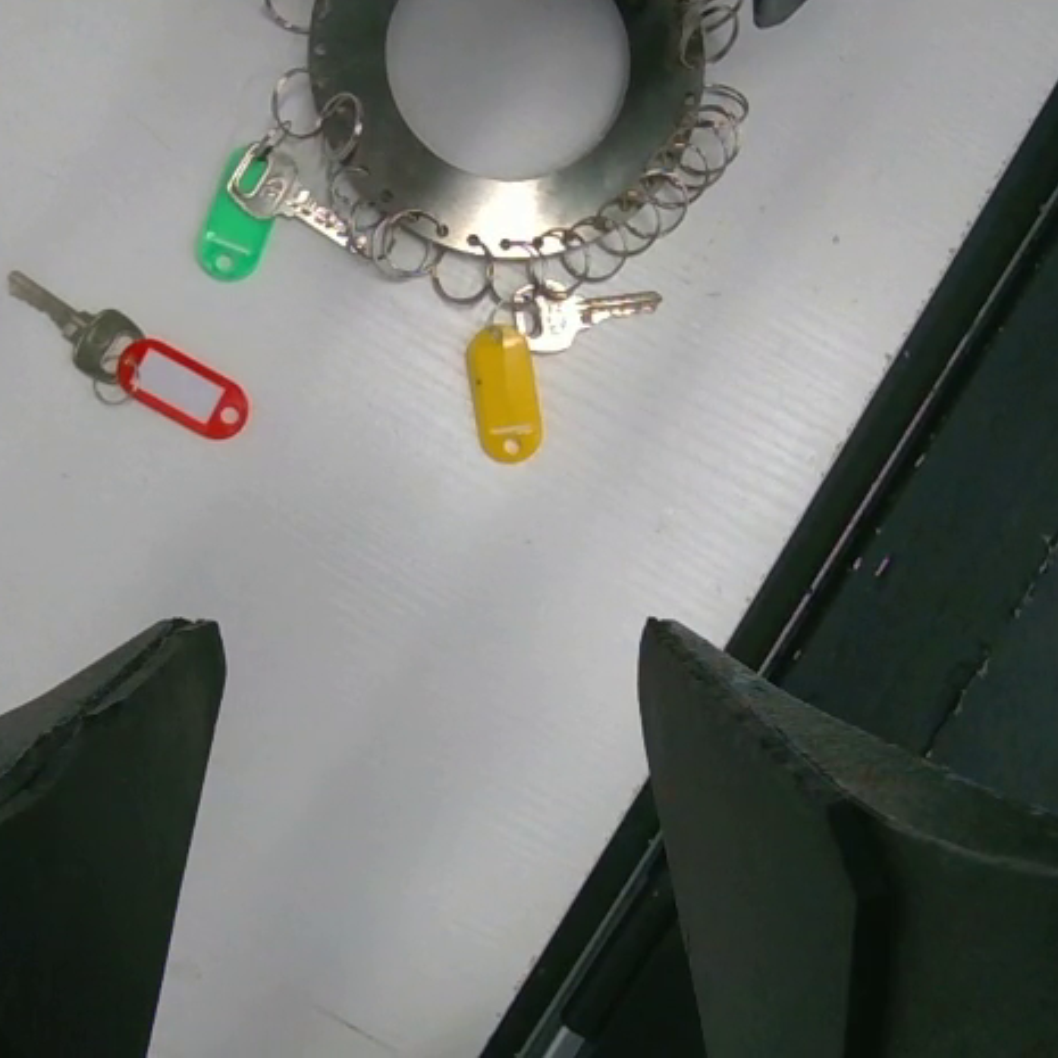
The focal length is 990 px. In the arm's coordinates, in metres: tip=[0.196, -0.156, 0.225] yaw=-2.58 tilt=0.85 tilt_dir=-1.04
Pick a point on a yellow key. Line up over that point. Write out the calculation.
Yellow key: pixel (497, 351)
Spot straight below the gripper: (413, 553)
Gap right in the image ≈ 0.029 m
Gap up in the image ≈ 0.073 m
Image right, in the arm's axes = (cos(yaw), sin(yaw)) = (cos(-2.58), sin(-2.58)) = (-0.846, -0.533)
Image up, in the arm's axes = (-sin(yaw), cos(yaw)) = (0.533, -0.846)
Move = gap right · image right + gap up · image up = 0.029 · (-0.846, -0.533) + 0.073 · (0.533, -0.846) = (0.014, -0.077) m
Goal = tip + move = (0.196, -0.156) + (0.014, -0.077) = (0.210, -0.233) m
Distance to move = √(0.014² + (-0.077)²) = 0.078 m
Lined up already (within 0.02 m)? 0.078 ≥ 0.02, so no
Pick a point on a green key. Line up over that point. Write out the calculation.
Green key: pixel (237, 233)
Spot straight below the gripper: (413, 553)
Gap right in the image ≈ -0.062 m
Gap up in the image ≈ 0.114 m
Image right, in the arm's axes = (cos(yaw), sin(yaw)) = (cos(-2.58), sin(-2.58)) = (-0.846, -0.533)
Image up, in the arm's axes = (-sin(yaw), cos(yaw)) = (0.533, -0.846)
Move = gap right · image right + gap up · image up = -0.062 · (-0.846, -0.533) + 0.114 · (0.533, -0.846) = (0.113, -0.063) m
Goal = tip + move = (0.196, -0.156) + (0.113, -0.063) = (0.309, -0.219) m
Distance to move = √(0.113² + (-0.063)²) = 0.129 m
Lined up already (within 0.02 m)? 0.129 ≥ 0.02, so no
